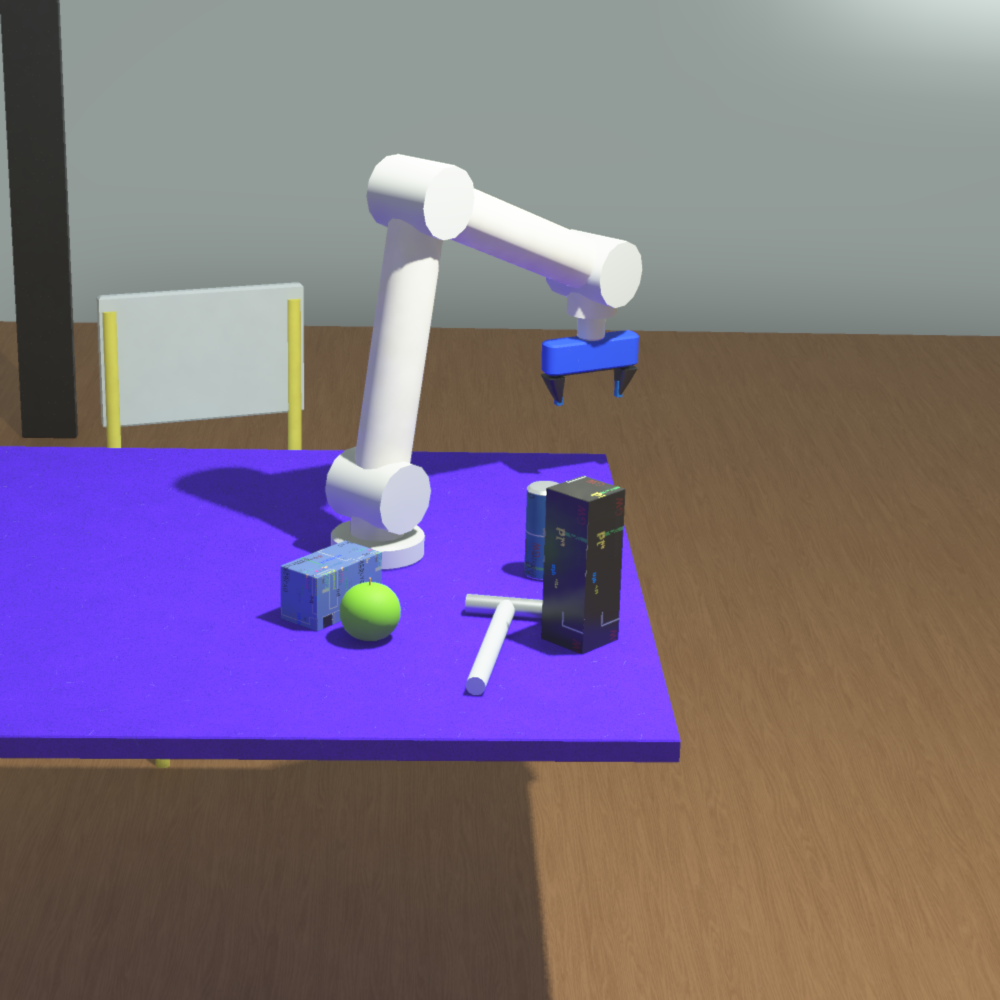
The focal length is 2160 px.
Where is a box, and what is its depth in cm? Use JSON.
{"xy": [582, 564], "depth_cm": 275.3}
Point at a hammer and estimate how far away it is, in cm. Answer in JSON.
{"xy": [495, 631], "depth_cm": 279.2}
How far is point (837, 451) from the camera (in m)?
6.202
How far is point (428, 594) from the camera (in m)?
2.973
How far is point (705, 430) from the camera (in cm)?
635.9
